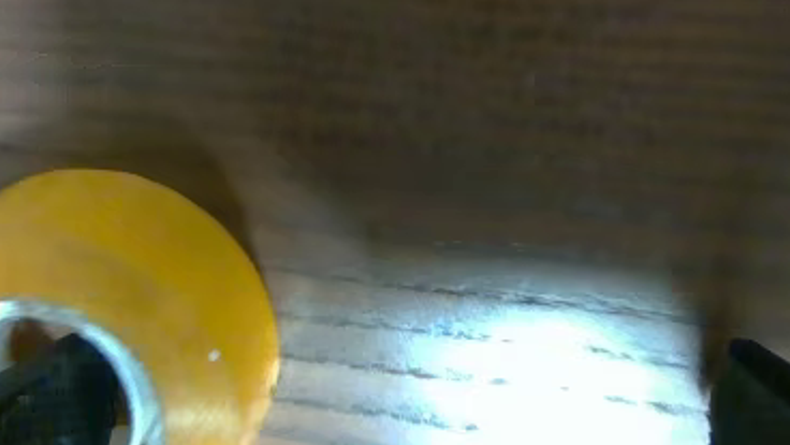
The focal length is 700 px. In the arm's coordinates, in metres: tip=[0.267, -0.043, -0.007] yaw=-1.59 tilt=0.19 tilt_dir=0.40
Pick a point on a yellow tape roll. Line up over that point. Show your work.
Yellow tape roll: pixel (89, 243)
Spot straight below the gripper: (400, 342)
Gap right in the picture ≈ -0.037 m
Gap up in the picture ≈ 0.021 m
Picture right, in the arm's axes = (cos(yaw), sin(yaw)) = (cos(-1.59), sin(-1.59)) = (-0.019, -1.000)
Picture up, in the arm's axes = (-sin(yaw), cos(yaw)) = (1.000, -0.019)
Move = gap right × picture right + gap up × picture up = -0.037 × (-0.019, -1.000) + 0.021 × (1.000, -0.019) = (0.022, 0.037) m
Goal = tip + move = (0.267, -0.043) + (0.022, 0.037) = (0.289, -0.006) m
Length of the move = √(0.022² + 0.037²) = 0.043 m
Lined up already (within 0.02 m)? 0.043 ≥ 0.02, so no
